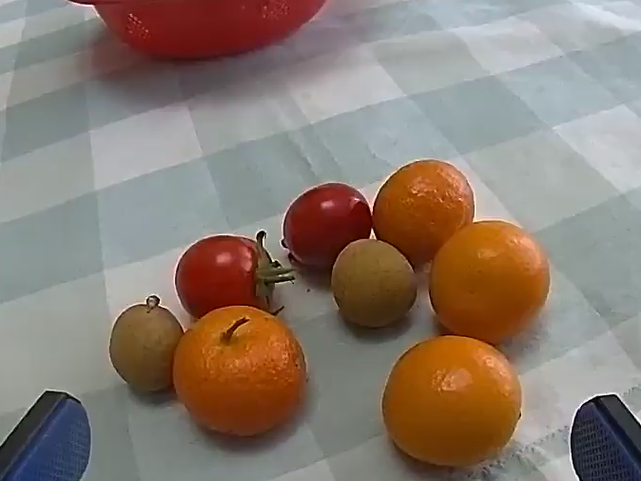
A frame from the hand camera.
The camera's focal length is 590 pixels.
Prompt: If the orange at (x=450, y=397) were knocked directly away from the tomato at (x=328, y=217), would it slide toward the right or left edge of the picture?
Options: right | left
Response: right

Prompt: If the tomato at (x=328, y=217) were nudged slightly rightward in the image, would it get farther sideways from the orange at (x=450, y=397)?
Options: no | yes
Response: no

